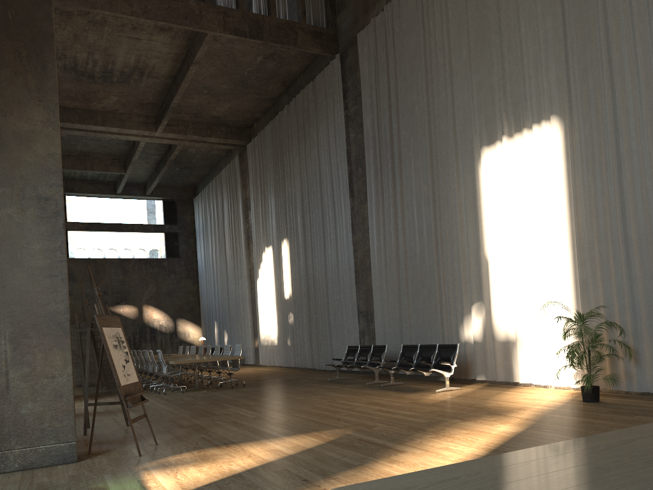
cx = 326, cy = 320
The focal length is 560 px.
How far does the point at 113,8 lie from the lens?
505 inches

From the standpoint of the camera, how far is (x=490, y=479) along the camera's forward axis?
3.08 m

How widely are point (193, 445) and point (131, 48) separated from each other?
43.8 ft

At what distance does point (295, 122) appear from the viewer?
17.8 meters

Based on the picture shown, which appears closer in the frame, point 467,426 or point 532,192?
point 467,426

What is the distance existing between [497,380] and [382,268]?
180 inches

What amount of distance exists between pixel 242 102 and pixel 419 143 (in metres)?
9.63

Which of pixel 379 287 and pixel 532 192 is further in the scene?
pixel 379 287

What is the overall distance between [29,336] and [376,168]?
9.95 m

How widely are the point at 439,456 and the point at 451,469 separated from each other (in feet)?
5.96

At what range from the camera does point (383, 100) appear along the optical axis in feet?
43.8

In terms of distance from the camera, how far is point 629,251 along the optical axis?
7.97 metres

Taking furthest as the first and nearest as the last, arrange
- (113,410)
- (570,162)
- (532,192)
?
1. (113,410)
2. (532,192)
3. (570,162)

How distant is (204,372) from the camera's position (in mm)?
20588

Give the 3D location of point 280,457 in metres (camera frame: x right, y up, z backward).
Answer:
(-0.45, -1.34, -5.48)

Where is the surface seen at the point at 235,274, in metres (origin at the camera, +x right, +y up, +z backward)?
(-3.90, 2.01, -24.04)

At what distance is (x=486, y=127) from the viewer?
408 inches

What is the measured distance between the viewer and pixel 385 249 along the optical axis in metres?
13.5

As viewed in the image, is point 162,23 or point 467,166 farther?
point 162,23

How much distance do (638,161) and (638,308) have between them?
2042 millimetres

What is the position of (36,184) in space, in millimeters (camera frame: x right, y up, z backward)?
(-3004, 1414, -5796)

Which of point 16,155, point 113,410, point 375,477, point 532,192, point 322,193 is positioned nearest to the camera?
point 375,477

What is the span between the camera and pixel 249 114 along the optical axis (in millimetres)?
20638
